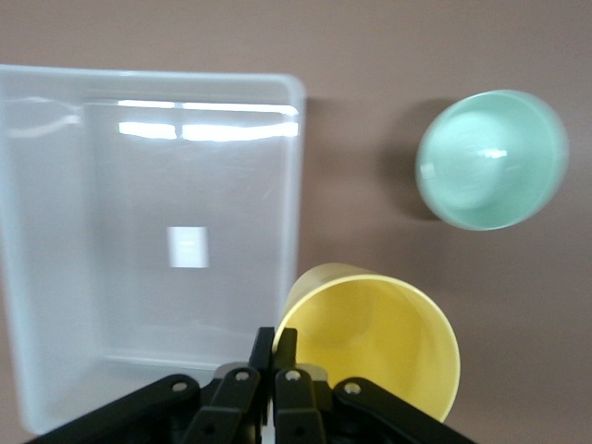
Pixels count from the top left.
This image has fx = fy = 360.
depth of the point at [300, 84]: 0.35 meters
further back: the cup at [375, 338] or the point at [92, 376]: The point at [92, 376]
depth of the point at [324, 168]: 0.37 meters
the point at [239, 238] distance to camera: 0.39 meters
